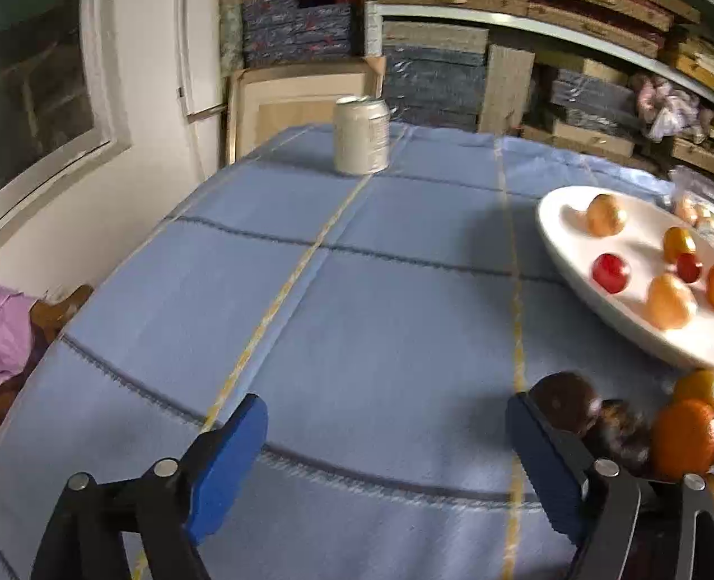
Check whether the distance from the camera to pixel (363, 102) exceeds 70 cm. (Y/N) N.
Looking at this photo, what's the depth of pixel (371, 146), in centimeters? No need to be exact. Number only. 37
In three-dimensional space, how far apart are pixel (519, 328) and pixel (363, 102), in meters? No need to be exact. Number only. 0.30
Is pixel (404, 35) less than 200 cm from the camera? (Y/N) Y.
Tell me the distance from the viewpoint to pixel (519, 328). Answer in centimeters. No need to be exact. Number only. 20
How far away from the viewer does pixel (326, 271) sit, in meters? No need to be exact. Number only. 0.26
